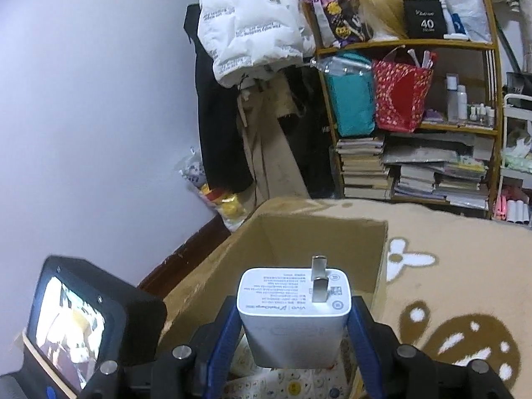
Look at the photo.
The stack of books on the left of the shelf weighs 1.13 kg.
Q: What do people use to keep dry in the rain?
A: An umbrella or raincoat
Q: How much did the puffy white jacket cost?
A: Can't tell from the photo
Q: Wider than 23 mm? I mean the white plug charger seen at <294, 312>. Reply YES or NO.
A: YES
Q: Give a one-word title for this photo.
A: Bedroom
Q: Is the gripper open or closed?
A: Closed on a charger
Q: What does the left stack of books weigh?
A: The left stack of books weighs 1.13 kg.
